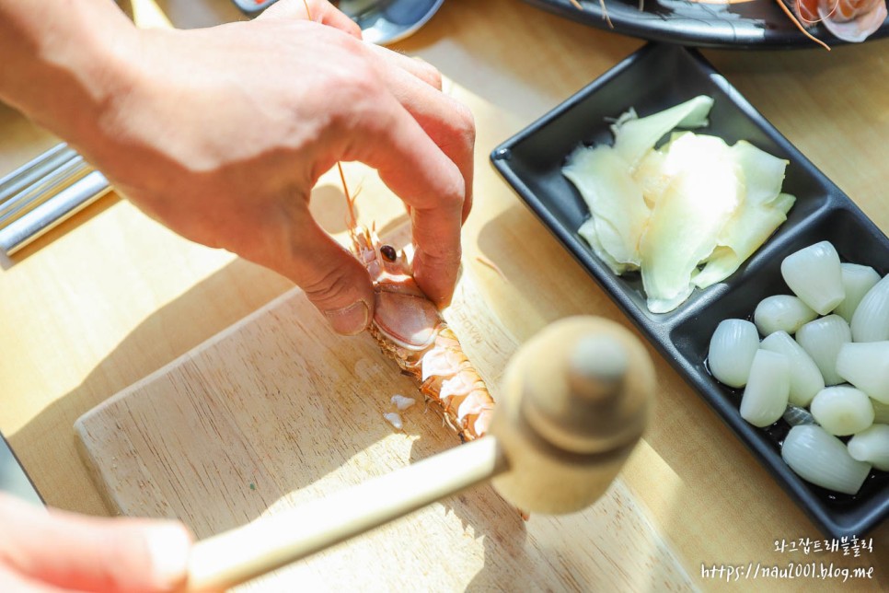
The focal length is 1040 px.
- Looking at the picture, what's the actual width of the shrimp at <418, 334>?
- 0.025 m
